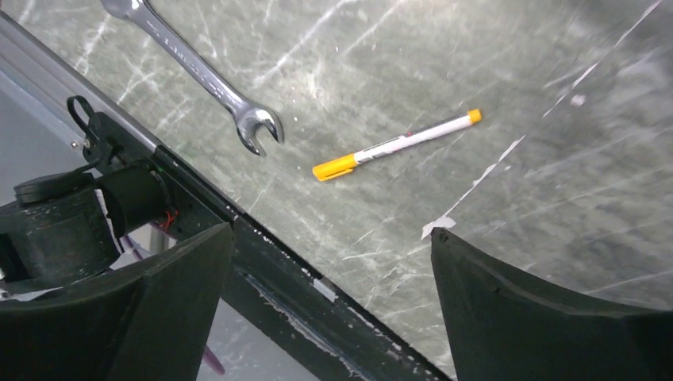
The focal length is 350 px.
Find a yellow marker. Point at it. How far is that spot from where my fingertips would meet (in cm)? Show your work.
Where the fingertips would meet: pixel (329, 232), depth ≈ 14.9 cm
Yellow marker: pixel (330, 170), depth ≈ 29.8 cm
Ahead = object depth − fingertip depth = 29.8 − 14.9 = 14.9 cm
Right of the fingertips ≈ -0.5 cm
Down from the fingertips ≈ -3.5 cm
Straight-line distance = √(ahead² + right² + down²) = √(14.9² + (-0.5)² + (-3.5)²) = 15.3 cm
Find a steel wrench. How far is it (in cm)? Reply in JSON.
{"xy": [253, 115], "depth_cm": 30.5}
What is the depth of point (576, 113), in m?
0.225
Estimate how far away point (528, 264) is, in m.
0.273
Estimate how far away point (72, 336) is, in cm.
6.2
